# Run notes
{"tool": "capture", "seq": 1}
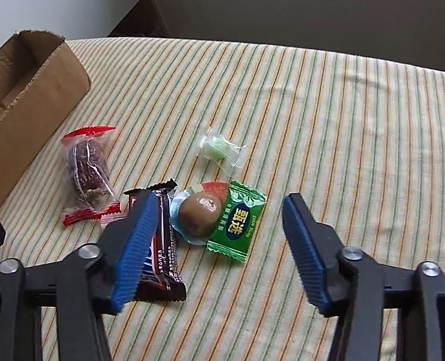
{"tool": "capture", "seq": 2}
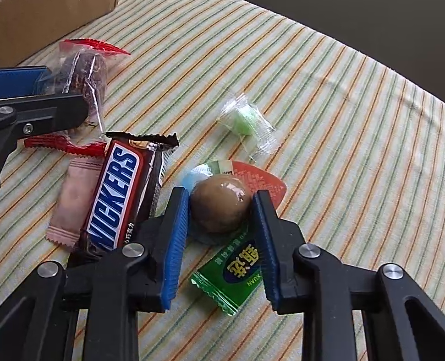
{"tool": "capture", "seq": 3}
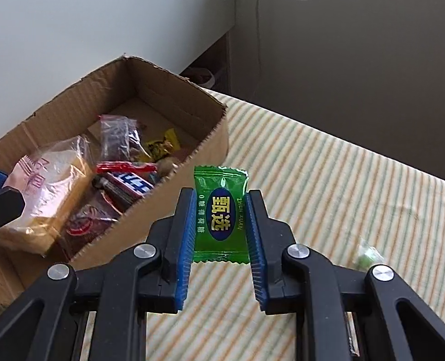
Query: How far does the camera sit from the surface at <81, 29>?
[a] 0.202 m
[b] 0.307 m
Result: b
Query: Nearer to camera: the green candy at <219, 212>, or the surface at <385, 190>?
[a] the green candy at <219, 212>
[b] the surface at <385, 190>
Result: a
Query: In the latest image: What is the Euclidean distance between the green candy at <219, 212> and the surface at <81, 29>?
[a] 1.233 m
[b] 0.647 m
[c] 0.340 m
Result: c
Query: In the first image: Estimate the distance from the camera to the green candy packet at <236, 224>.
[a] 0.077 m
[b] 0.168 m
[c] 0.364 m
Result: b
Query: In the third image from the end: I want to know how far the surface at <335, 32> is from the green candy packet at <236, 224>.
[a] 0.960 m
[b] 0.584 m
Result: b
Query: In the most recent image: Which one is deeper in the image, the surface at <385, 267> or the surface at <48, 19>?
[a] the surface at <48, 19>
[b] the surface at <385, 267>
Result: a
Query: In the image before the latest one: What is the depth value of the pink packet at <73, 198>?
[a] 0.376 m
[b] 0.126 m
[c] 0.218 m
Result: b
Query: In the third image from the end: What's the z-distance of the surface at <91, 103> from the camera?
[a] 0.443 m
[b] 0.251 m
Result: b
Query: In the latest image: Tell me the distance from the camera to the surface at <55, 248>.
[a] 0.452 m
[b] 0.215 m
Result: b
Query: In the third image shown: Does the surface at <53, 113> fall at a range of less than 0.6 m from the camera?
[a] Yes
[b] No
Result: a
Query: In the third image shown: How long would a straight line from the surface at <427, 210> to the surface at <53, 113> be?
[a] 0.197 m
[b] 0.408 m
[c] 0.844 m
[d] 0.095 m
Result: b
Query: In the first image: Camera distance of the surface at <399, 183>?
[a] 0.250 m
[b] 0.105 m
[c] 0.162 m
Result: c
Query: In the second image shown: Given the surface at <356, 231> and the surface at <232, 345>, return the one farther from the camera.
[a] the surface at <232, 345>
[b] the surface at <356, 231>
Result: b
